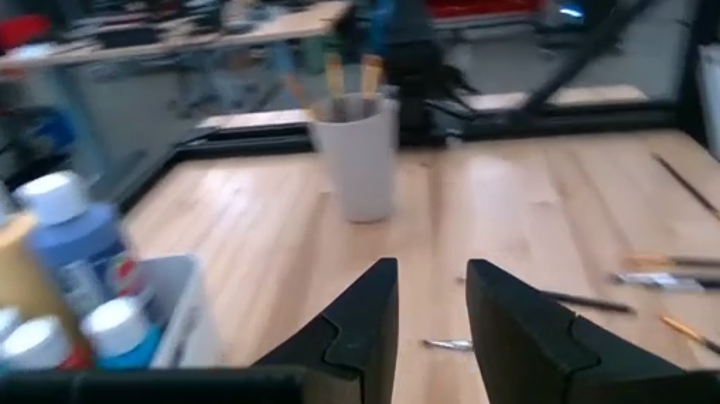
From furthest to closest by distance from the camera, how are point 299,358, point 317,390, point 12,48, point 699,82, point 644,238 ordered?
point 12,48 > point 699,82 > point 644,238 > point 299,358 > point 317,390

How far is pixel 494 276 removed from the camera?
0.300ft

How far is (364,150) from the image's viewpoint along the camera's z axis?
0.44 meters

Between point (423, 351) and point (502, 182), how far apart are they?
261 millimetres

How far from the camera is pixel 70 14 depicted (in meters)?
4.13

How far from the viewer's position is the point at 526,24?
395.7cm

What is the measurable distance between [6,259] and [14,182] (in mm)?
2782

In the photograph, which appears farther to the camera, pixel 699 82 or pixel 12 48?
pixel 12 48

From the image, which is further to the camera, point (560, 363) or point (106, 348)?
point (106, 348)

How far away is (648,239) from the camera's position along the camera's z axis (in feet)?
1.33

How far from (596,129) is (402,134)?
10.38 inches

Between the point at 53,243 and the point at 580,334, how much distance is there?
30.5cm

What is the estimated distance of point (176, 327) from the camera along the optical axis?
29.2 centimetres

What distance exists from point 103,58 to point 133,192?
167.6 centimetres

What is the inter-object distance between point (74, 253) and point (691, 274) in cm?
45.6

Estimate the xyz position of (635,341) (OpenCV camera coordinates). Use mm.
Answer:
(201, 101, 317)

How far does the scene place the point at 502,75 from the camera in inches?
133.10

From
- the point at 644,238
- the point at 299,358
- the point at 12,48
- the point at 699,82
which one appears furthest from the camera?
the point at 12,48

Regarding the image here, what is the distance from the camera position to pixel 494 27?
4013 mm

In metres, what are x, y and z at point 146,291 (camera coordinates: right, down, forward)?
(-0.149, 0.063, 0.330)

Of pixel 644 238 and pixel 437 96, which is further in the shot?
pixel 437 96

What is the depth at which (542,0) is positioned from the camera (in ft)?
12.62

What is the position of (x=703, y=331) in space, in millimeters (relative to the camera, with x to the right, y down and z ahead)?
(251, 95, 314)
